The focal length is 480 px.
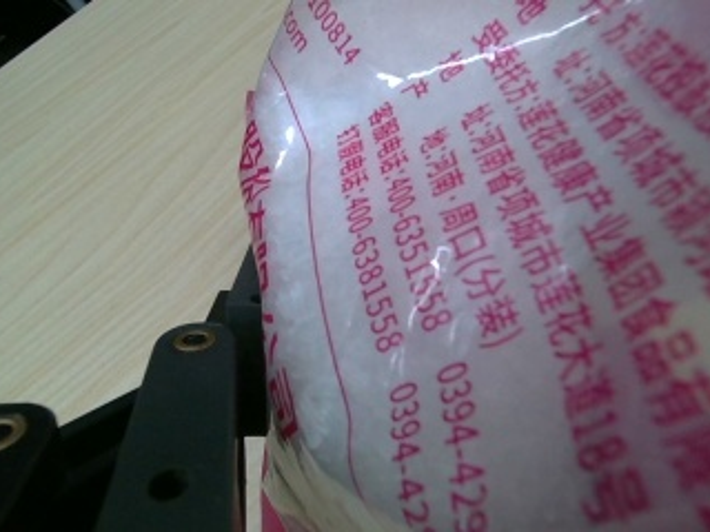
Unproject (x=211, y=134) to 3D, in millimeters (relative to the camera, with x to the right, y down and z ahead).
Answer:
(-75, -69, 251)

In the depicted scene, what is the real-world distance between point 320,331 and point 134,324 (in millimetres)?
156

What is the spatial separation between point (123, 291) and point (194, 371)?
0.166 m

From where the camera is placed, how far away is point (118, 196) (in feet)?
0.809

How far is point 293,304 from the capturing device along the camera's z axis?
8.0cm

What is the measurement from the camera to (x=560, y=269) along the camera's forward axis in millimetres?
62

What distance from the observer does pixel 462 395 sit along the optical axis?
0.202 ft

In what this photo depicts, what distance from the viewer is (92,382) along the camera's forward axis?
19.4cm

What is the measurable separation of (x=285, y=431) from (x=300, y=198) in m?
0.041

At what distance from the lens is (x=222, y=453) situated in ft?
0.178

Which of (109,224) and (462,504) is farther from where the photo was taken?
(109,224)

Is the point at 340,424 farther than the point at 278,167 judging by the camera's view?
No

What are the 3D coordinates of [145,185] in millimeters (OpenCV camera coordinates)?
(-109, -42, 245)

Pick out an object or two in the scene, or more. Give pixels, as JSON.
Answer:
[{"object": "bag", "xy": [558, 256]}]

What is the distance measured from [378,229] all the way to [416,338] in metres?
0.020

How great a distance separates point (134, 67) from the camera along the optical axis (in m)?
0.306

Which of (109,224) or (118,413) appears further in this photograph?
(109,224)

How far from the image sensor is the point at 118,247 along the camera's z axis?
228 millimetres
